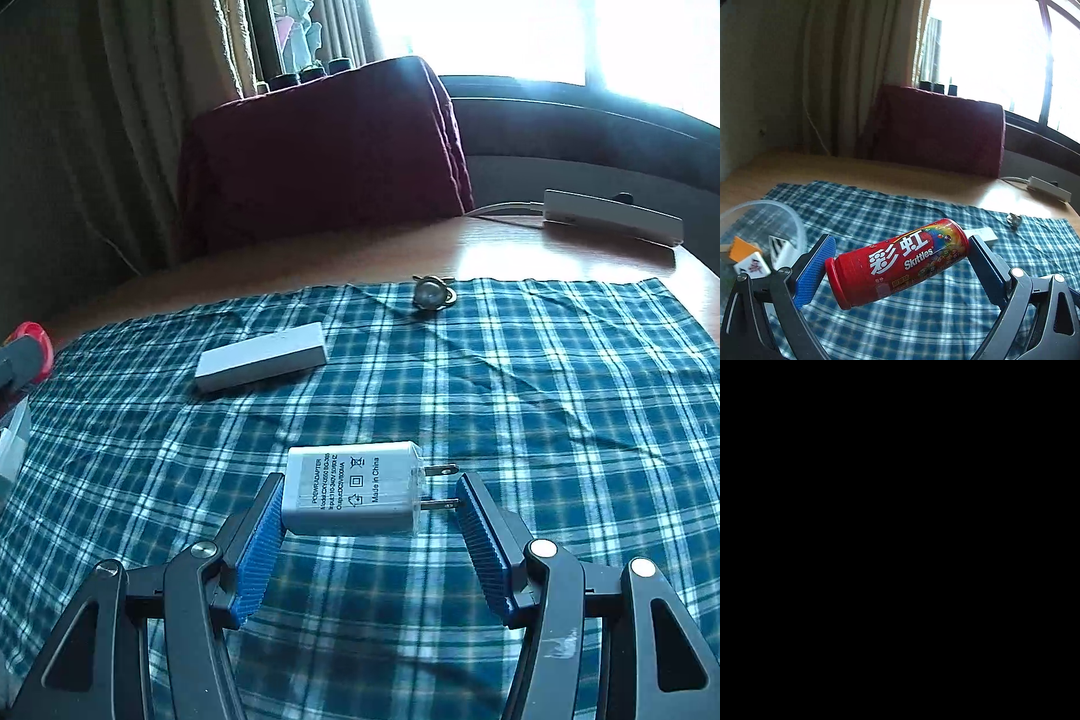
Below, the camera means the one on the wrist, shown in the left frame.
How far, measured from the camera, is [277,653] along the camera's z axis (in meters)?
0.099

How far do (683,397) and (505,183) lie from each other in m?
0.527

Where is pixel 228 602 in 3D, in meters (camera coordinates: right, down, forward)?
(-0.029, 0.051, 0.059)

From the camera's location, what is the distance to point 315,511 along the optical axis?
3.95 inches

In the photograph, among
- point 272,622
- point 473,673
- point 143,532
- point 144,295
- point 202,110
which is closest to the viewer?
point 473,673

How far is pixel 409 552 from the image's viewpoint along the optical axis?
126 millimetres

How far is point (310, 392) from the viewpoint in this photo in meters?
0.208

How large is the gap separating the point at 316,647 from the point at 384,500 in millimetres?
69

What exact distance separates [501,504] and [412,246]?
29.4 centimetres

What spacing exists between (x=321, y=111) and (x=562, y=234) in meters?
0.355

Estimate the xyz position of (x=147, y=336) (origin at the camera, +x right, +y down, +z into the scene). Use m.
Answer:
(-0.220, -0.028, 0.321)

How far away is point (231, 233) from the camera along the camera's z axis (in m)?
0.550

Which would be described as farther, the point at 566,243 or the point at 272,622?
the point at 566,243

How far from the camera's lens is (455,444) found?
0.534ft

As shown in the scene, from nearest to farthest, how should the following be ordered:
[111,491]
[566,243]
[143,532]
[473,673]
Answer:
[473,673], [143,532], [111,491], [566,243]

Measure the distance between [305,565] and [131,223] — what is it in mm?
819

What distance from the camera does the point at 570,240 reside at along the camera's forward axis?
334mm

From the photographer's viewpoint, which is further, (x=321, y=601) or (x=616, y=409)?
(x=616, y=409)

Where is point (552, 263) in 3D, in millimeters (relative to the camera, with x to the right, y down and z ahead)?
(181, -96, 295)

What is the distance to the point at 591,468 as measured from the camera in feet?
0.445

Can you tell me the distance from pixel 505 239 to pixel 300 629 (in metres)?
0.387

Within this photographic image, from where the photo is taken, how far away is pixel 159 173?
0.555 metres

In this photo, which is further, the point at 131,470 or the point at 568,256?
the point at 568,256
